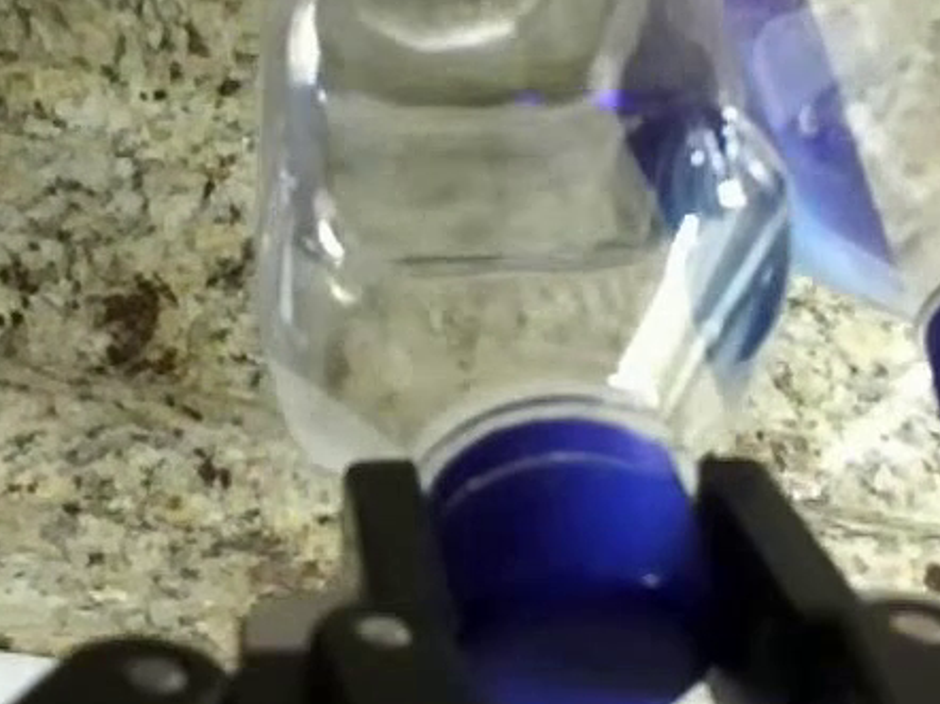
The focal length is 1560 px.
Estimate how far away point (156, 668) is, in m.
0.119
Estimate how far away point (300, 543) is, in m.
0.368
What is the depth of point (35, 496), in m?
0.353
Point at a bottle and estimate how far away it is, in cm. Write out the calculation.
Position in the image: (517, 171)
Edges: (259, 199), (785, 209)
Apparent size = sqrt((785 - 259)^2 + (209 - 199)^2) = 526 px
Real size: about 6.5 cm
Distance from the camera = focal length * real size / apparent size = 1560 * 6.5 / 526 = 19.3 cm
